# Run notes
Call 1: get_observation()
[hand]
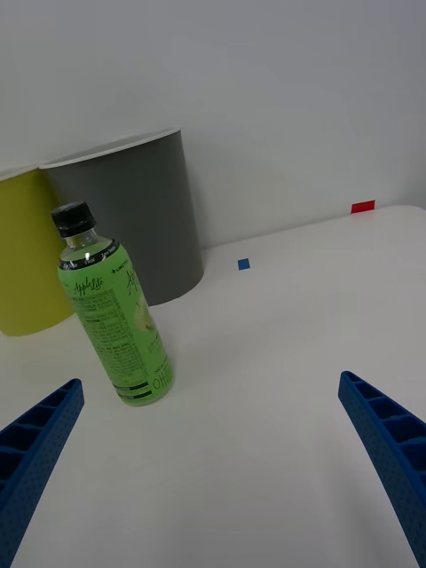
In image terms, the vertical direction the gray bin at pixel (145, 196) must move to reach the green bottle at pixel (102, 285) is down.
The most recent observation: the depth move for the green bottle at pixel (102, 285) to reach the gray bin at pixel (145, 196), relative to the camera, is farther
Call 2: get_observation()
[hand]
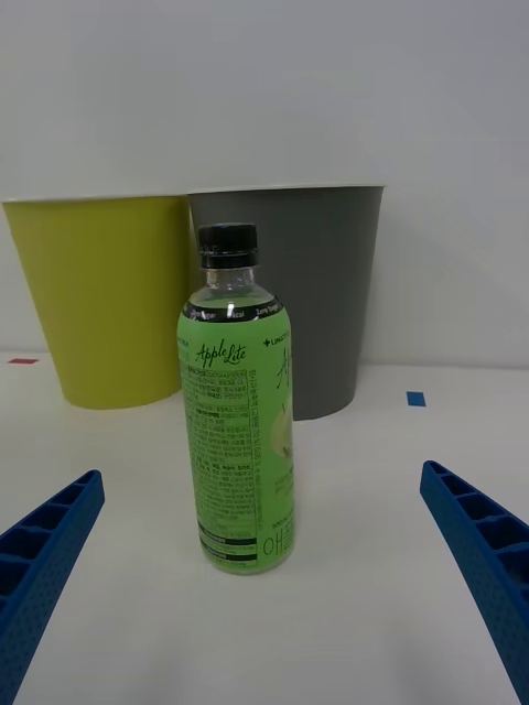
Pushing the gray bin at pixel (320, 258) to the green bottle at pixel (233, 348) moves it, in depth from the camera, closer
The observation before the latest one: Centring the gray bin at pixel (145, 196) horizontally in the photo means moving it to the right.
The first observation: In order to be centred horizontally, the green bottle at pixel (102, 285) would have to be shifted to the right.
